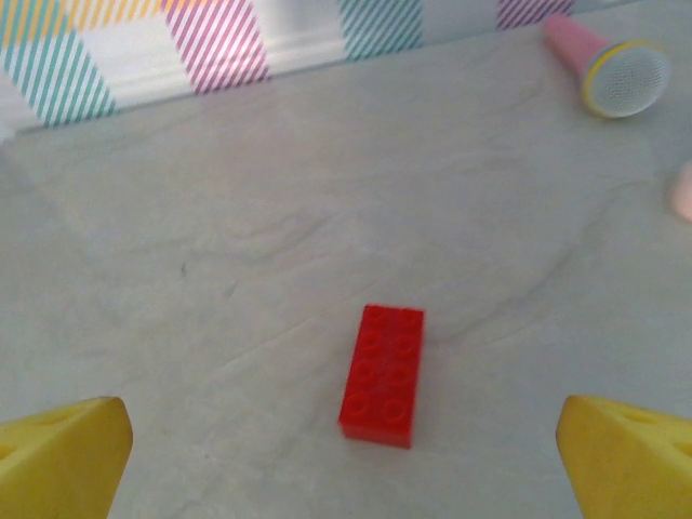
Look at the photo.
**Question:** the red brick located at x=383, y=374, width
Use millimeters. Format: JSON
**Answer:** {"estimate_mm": 31}

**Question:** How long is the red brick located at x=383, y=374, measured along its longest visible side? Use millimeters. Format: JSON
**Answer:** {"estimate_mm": 64}

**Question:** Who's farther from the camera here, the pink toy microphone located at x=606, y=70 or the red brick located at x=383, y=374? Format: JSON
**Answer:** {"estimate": "pink toy microphone"}

